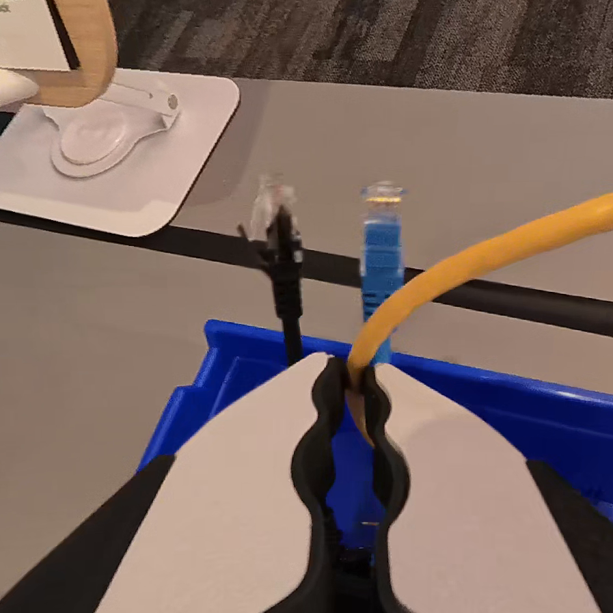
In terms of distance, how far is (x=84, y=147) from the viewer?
1.711ft

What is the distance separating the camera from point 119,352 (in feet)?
1.326

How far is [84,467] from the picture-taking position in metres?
0.361

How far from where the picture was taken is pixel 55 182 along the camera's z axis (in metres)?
0.521

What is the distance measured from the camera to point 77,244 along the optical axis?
0.478 m

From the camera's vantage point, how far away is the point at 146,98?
475mm

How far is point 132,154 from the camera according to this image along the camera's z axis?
50.9 centimetres

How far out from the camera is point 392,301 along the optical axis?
110 millimetres
